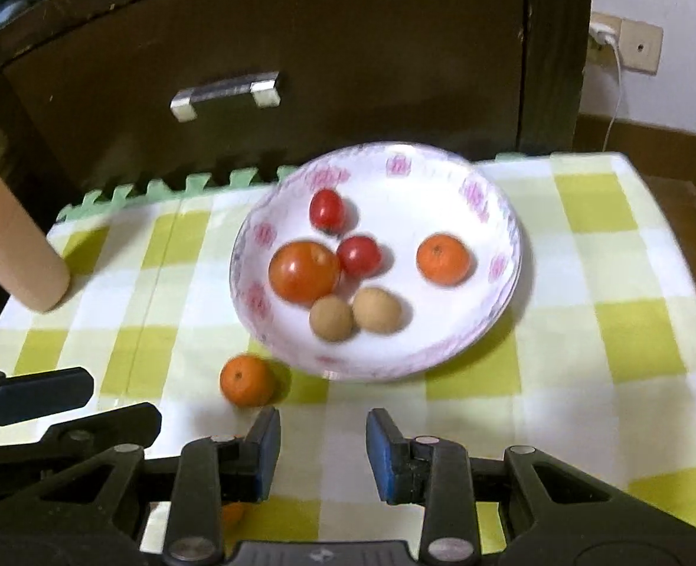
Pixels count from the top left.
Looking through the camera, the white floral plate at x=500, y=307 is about 226 millimeters away.
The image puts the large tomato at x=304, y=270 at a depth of 257 millimeters.
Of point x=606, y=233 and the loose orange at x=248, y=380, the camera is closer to the loose orange at x=248, y=380.
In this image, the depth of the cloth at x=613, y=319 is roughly 244 millimeters.
